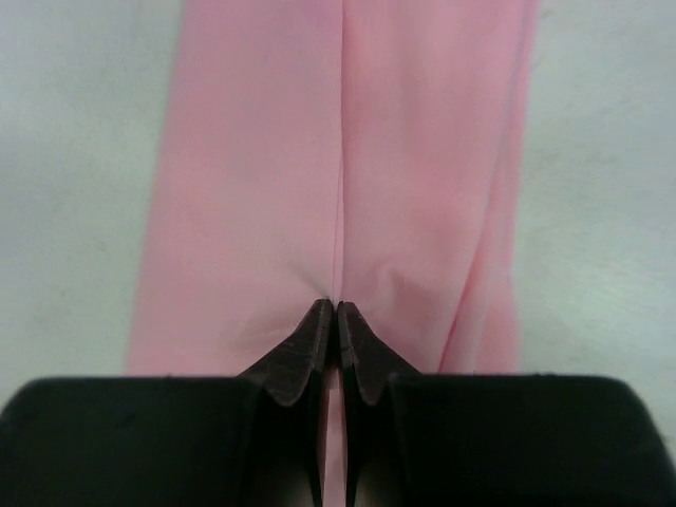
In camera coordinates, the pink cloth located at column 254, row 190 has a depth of 8.0 in.
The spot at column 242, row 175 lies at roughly 8.0 in from the camera.
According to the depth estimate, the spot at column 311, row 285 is 7.7 in from the camera.
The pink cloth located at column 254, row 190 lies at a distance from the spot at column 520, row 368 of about 6.0 in.
